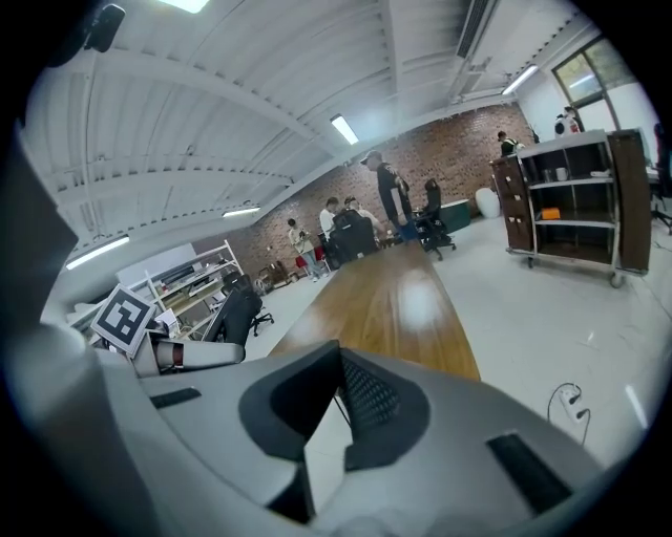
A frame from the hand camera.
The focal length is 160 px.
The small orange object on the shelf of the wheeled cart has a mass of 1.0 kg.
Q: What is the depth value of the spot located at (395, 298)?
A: Depth: 0.49 m.
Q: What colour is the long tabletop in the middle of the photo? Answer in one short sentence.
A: The tabletop is brown.
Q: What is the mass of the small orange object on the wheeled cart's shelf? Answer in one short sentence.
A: Its mass is 1.0 kg.
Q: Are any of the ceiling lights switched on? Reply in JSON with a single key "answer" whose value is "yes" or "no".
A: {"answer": "yes"}
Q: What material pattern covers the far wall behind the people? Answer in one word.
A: Brick
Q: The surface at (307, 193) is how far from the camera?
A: It's roughly 3.95 m from the lens.
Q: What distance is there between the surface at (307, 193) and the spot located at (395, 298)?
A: They're about 4.16 m apart.
